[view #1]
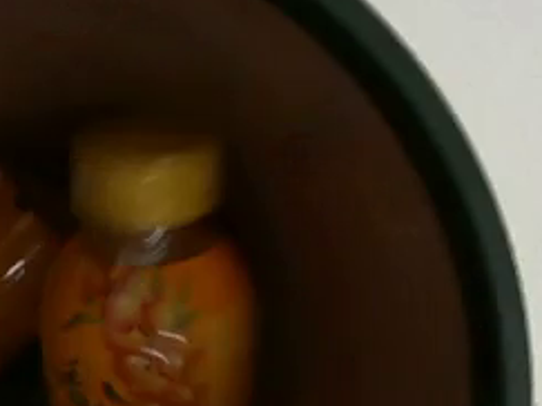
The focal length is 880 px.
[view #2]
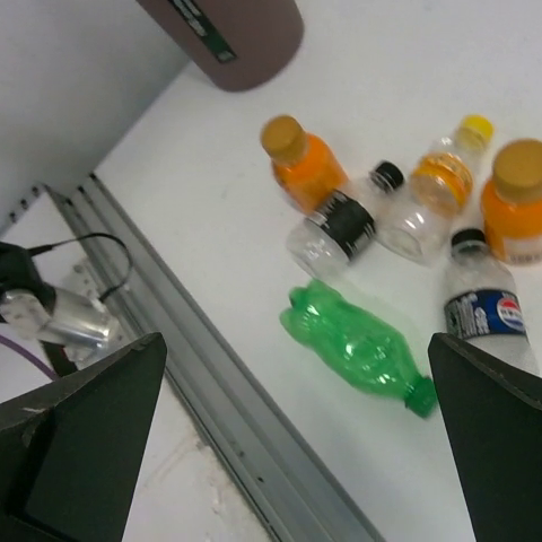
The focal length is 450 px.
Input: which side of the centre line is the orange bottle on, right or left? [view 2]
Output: right
